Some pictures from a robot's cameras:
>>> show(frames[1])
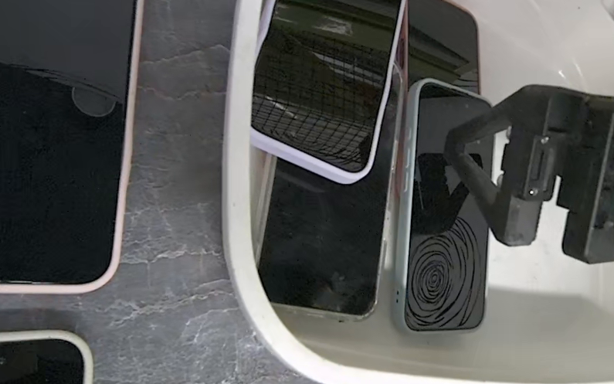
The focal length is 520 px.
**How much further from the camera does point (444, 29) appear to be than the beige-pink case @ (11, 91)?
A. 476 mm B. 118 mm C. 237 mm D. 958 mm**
B

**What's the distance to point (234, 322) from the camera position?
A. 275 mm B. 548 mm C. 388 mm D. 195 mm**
A

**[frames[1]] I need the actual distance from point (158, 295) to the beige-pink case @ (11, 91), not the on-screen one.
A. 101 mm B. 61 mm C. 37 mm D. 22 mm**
A

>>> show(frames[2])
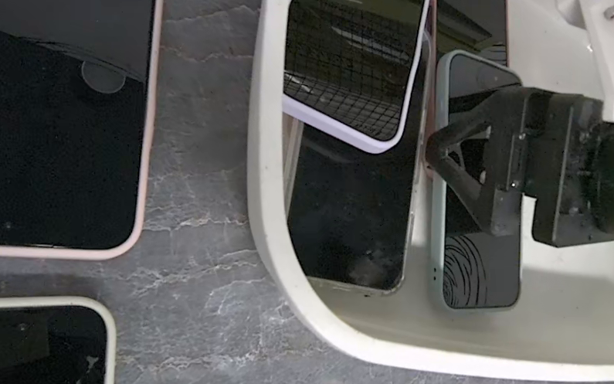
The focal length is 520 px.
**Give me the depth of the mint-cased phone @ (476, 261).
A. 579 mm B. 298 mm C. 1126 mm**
B

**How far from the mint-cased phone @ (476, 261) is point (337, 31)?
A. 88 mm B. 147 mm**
B

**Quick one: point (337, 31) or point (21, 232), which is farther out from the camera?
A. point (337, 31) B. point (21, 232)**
A

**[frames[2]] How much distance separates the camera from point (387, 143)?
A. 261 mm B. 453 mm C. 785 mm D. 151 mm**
A

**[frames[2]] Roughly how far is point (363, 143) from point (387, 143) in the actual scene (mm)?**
13 mm.

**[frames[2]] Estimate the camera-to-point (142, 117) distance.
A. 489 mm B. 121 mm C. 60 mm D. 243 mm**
D

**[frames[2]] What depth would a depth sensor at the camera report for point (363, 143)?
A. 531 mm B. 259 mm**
B

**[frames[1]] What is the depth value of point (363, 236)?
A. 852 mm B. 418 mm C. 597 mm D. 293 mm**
D

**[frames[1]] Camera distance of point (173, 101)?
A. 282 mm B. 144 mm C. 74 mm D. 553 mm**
A

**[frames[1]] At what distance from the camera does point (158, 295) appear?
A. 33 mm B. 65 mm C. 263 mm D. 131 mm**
C

